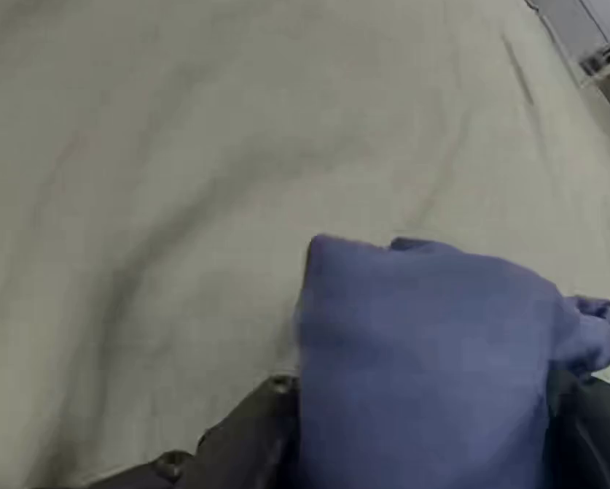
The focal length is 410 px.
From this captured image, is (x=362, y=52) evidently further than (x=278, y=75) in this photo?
Yes

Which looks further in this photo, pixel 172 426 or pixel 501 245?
pixel 501 245

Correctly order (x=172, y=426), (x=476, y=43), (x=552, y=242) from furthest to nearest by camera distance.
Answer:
(x=476, y=43) > (x=552, y=242) > (x=172, y=426)

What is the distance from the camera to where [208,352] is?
0.111m

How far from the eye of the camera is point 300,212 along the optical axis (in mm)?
149

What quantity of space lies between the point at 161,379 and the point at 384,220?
111 millimetres

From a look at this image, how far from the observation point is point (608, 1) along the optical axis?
1.977m

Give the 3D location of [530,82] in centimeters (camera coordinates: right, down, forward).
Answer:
(28.1, -20.7, 44.3)

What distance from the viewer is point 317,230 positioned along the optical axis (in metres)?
0.150

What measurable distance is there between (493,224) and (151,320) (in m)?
0.201

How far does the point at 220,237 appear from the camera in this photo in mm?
127

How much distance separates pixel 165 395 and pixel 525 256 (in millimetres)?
229

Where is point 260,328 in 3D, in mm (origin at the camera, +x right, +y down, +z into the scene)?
(-14, 25, 123)

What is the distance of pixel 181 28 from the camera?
14.4cm

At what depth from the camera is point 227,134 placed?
0.142m

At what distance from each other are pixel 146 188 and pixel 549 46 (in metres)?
0.910

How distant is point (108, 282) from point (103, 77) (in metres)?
0.063

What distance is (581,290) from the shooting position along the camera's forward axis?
0.285 meters

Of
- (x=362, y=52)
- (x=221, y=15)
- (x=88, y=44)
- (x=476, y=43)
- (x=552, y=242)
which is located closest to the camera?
(x=88, y=44)

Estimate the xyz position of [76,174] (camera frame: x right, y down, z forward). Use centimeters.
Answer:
(-6.4, -1.6, 10.6)

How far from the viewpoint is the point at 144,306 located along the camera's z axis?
0.106m

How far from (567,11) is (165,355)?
11.039ft

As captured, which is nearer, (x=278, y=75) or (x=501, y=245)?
(x=278, y=75)
